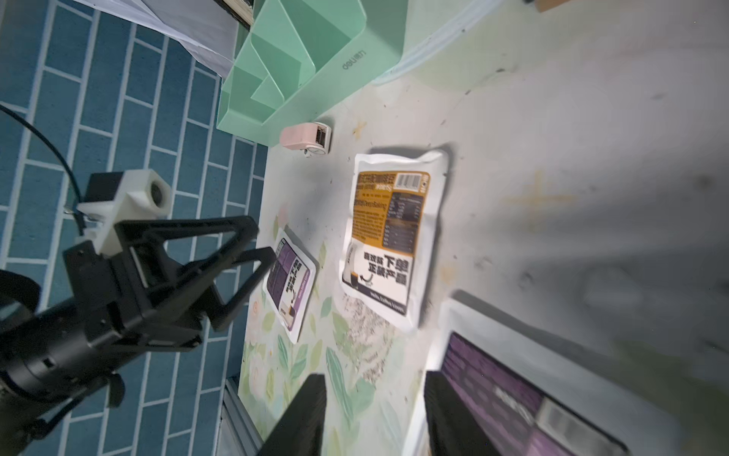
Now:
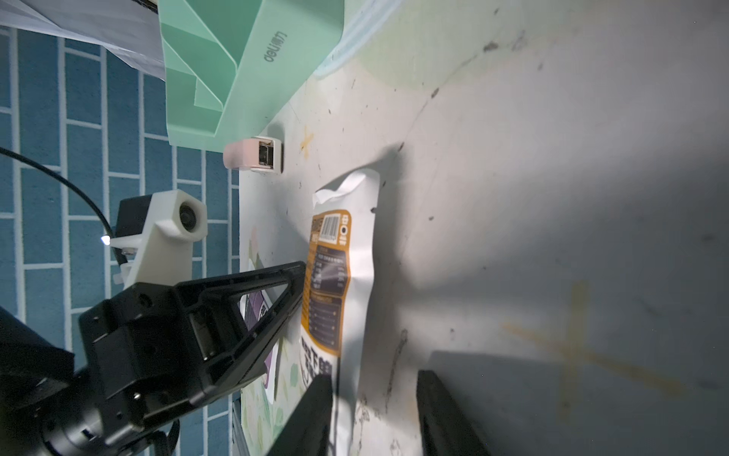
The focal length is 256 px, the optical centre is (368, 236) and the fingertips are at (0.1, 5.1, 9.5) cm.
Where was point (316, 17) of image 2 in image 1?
[388, 45]
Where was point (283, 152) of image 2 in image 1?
[331, 138]
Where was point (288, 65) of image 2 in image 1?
[356, 74]
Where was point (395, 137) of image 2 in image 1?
[438, 119]
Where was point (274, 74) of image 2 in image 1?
[343, 79]
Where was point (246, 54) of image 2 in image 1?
[330, 62]
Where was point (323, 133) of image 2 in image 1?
[377, 120]
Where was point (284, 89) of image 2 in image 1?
[342, 92]
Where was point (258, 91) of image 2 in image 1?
[323, 90]
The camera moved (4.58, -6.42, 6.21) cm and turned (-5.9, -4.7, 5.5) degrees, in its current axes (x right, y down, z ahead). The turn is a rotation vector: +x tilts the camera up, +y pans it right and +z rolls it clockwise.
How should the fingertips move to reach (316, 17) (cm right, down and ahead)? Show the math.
Same point in image 1: (388, 45)
Lens distortion: small
With the camera's turn undone = (388, 45) rotated by (5.9, 4.7, -5.5) degrees = (390, -3)
Shift in x = 390 - 316 = 74 px
Pixels from centre = 390 - 368 = 22 px
Depth = (focal length * move right - pixels from centre * move ahead) / shift = (256 * 4.58 - 22 * 6.21) / 74 = (1172.48 - 136.62) / 74 = 1035.86 / 74 = 14.0 cm
Right of the camera ≈ -2.8 cm
Down from the camera ≈ -11.2 cm
Offset = (right, down, depth) - fingertips = (-2.8, -11.2, 14.0) - (0.1, 5.1, 9.5) = (-2.9, -16.3, 4.5) cm
Is that point where the fingertips would close? no
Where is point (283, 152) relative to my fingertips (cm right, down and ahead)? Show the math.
Same point in image 1: (331, 138)
Lens distortion: small
With the camera's turn undone = (331, 138) rotated by (5.9, 4.7, -5.5) degrees = (340, 111)
Shift in x = 340 - 283 = 57 px
Pixels from centre = 340 - 368 = -28 px
Depth = (focal length * move right - pixels from centre * move ahead) / shift = (256 * 4.58 - (-28) * 6.21) / 57 = (1172.48 - (-173.88)) / 57 = 1346.36 / 57 = 23.6 cm
Right of the camera ≈ -7.8 cm
Down from the camera ≈ -7.2 cm
Offset = (right, down, depth) - fingertips = (-7.8, -7.2, 23.6) - (0.1, 5.1, 9.5) = (-7.9, -12.3, 14.1) cm
Is that point where the fingertips would close? no
